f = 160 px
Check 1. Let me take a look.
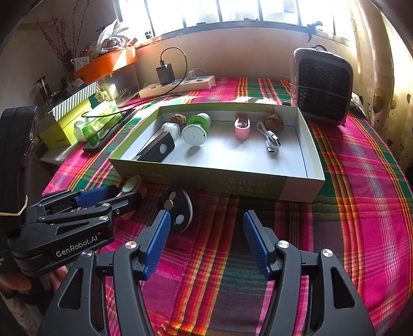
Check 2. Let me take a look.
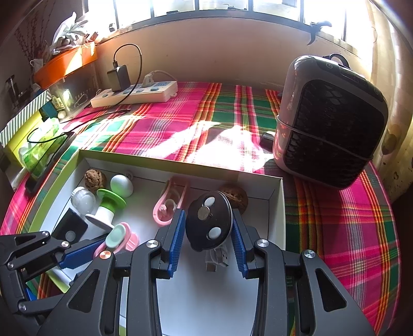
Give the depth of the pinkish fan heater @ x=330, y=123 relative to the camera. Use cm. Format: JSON {"estimate_cm": 10.0}
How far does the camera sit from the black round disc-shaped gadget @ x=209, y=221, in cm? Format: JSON {"estimate_cm": 10.4}
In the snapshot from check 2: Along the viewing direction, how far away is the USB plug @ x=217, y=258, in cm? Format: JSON {"estimate_cm": 10.5}
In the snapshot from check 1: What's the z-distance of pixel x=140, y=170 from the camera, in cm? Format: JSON {"estimate_cm": 17.1}
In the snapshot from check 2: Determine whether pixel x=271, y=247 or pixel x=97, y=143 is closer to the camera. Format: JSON {"estimate": "pixel x=271, y=247"}
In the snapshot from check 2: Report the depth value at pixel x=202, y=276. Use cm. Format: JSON {"estimate_cm": 10.6}
